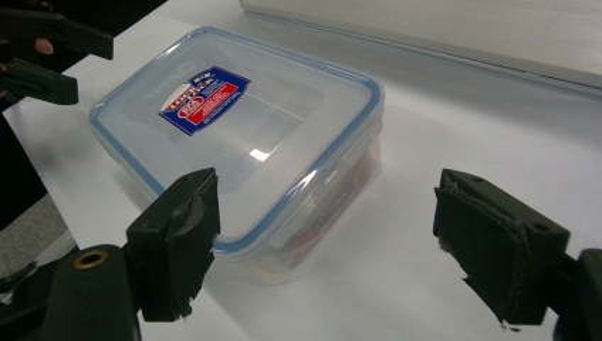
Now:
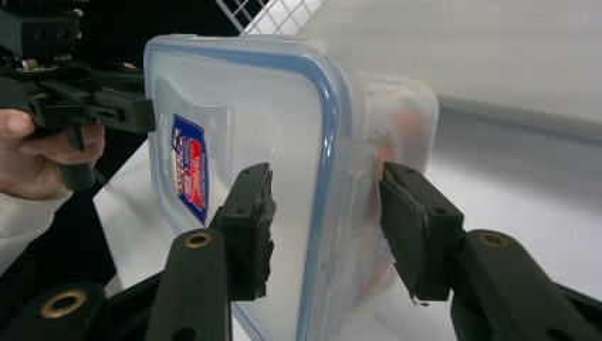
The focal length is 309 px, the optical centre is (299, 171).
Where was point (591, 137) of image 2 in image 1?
[517, 74]
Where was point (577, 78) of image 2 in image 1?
[512, 33]
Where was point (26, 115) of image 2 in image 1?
out of view
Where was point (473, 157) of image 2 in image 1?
[431, 85]
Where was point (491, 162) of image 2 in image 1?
[445, 90]
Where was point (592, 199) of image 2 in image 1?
[514, 115]
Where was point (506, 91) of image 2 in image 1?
[461, 38]
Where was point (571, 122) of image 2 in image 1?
[506, 62]
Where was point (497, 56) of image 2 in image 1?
[456, 13]
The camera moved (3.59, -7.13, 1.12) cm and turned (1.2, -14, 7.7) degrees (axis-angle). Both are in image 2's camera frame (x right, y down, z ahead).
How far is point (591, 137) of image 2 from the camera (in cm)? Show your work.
Match in image 1: (517, 74)
Lens distortion: small
With the camera's turn undone = (517, 74) rotated by (-1.2, 14, -7.7) degrees = (634, 18)
Shift in y = 18 - 137 = -119 px
Pixels from centre = 18 - 171 = -153 px
Depth = (focal length * move down - pixels from centre * move ahead) / shift = (309 * (-7.13) - (-153) * 1.12) / (-119) = (-2203.17 - (-171.36)) / (-119) = -2031.81 / (-119) = 17.1 cm
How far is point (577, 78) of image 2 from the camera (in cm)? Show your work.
Match in image 1: (512, 33)
Lens distortion: small
With the camera's turn undone = (512, 33) rotated by (-1.2, 14, -7.7) degrees = (618, -29)
Shift in y = -29 - 78 = -107 px
Pixels from centre = -29 - 171 = -200 px
Depth = (focal length * move down - pixels from centre * move ahead) / shift = (309 * (-7.13) - (-200) * 1.12) / (-107) = (-2203.17 - (-224)) / (-107) = -1979.17 / (-107) = 18.5 cm
